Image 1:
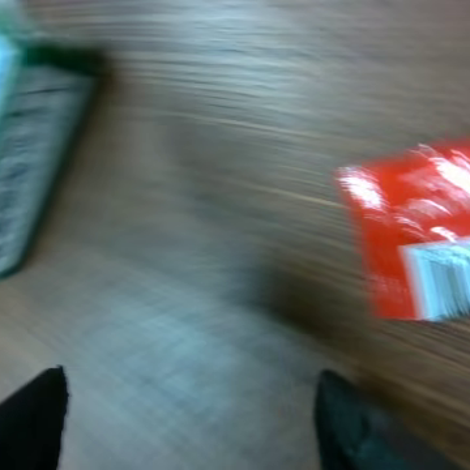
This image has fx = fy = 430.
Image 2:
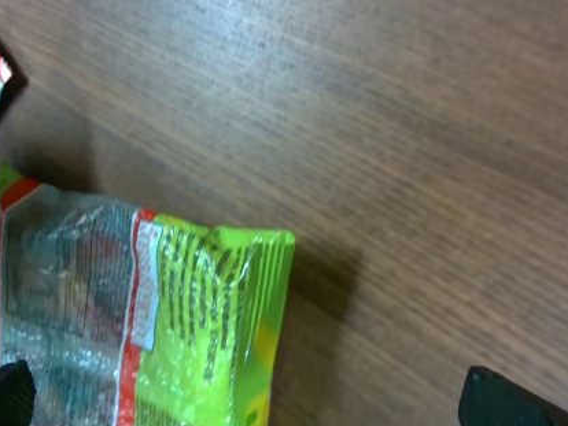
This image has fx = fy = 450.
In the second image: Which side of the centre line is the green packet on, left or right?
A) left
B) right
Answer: A) left
